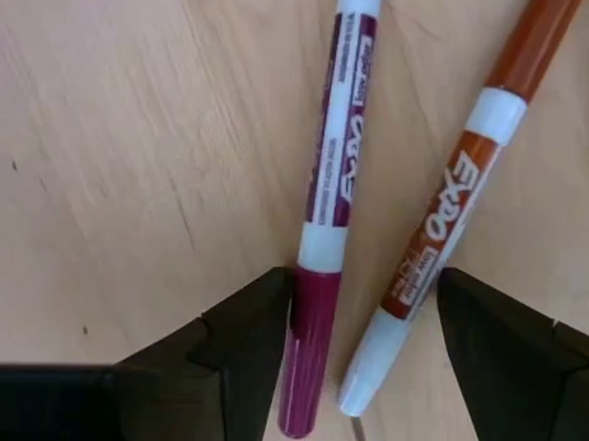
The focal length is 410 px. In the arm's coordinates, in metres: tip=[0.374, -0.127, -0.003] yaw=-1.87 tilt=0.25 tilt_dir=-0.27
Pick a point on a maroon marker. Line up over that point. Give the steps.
Maroon marker: at (322, 225)
Where the gripper would land: (365, 286)
Gap right in the picture: about -0.011 m
Gap up in the picture: about 0.019 m
Picture right, in the arm's axes = (cos(yaw), sin(yaw)) = (cos(-1.87), sin(-1.87)) = (-0.295, -0.956)
Picture up, in the arm's axes = (-sin(yaw), cos(yaw)) = (0.956, -0.295)
Move = gap right * picture right + gap up * picture up = -0.011 * (-0.295, -0.956) + 0.019 * (0.956, -0.295) = (0.021, 0.005) m
Goal = tip + move = (0.374, -0.127) + (0.021, 0.005) = (0.395, -0.122) m
Distance to move = sqrt(0.021^2 + 0.005^2) = 0.022 m
Lined up before moving (within 0.02 m)? 0.022 >= 0.02, so no
